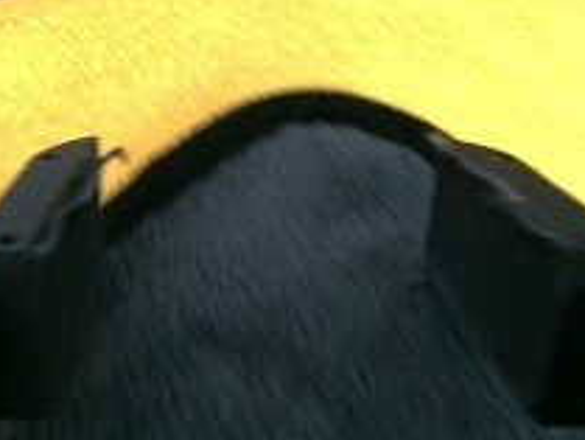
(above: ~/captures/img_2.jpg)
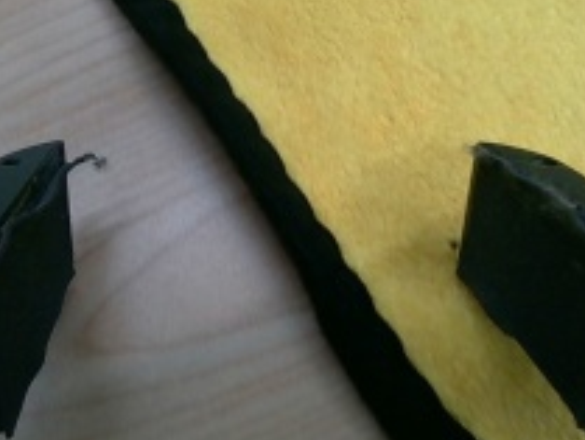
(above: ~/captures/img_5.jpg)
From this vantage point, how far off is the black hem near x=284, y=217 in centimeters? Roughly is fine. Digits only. 11
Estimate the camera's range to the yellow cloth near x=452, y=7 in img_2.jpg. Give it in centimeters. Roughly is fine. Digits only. 16
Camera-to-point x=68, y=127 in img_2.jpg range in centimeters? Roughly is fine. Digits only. 13
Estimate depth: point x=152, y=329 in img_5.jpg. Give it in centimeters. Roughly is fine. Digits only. 11
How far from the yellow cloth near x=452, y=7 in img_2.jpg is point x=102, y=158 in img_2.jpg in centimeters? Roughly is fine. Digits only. 10
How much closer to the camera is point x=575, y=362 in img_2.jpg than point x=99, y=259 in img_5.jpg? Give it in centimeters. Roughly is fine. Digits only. 3
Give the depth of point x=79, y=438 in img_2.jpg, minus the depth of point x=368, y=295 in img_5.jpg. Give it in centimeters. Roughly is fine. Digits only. -3
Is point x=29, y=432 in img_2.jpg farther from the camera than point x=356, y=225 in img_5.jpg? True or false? false
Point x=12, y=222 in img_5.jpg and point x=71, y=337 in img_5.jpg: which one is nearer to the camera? point x=12, y=222 in img_5.jpg
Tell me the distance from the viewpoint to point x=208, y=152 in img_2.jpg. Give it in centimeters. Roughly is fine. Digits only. 13
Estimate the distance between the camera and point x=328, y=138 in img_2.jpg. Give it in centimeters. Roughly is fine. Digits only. 13
